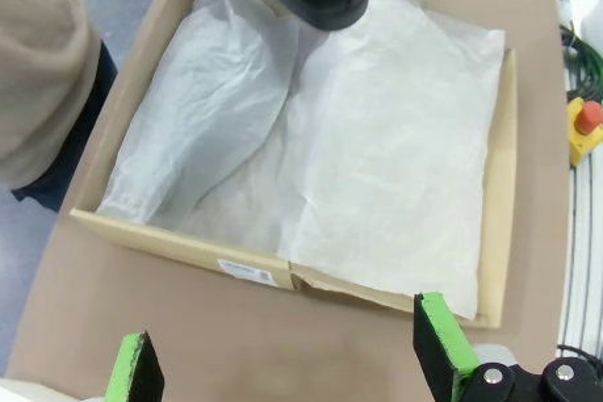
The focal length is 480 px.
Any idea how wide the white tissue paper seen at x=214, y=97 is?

about 14.2 cm

